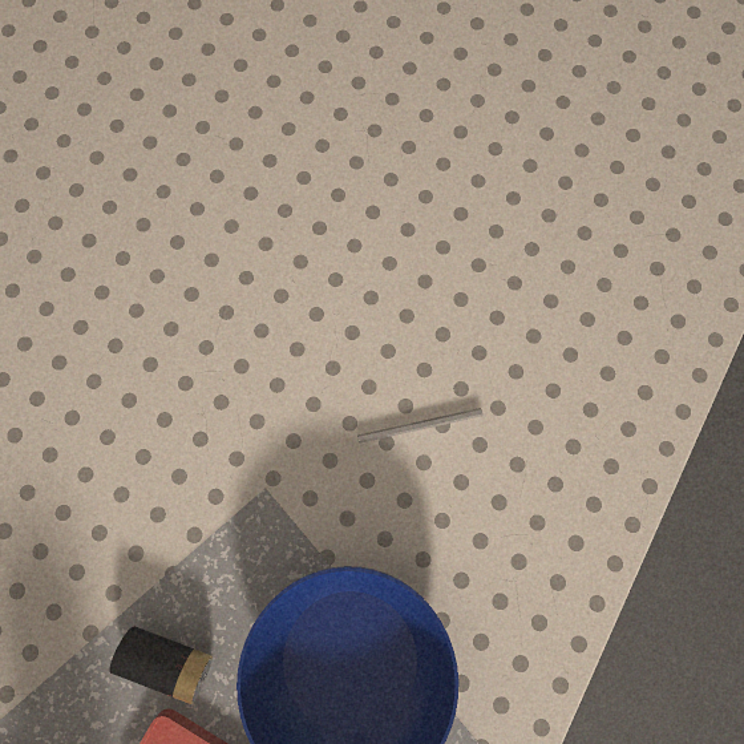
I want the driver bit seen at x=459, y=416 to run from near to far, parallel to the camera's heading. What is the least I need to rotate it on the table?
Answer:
78°
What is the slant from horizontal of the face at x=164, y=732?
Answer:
0°
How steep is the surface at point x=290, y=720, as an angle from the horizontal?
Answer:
44°
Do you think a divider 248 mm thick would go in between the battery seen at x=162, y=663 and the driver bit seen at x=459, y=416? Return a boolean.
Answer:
False
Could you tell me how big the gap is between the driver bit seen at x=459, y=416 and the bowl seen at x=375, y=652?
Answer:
74 mm
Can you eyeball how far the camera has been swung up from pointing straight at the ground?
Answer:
8°
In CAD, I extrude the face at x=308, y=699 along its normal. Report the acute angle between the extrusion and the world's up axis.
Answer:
0°
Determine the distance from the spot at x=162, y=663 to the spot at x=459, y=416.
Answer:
222 mm
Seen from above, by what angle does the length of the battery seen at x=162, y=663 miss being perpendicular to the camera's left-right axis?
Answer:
70°
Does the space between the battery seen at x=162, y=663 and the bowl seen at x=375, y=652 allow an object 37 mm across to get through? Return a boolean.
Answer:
False
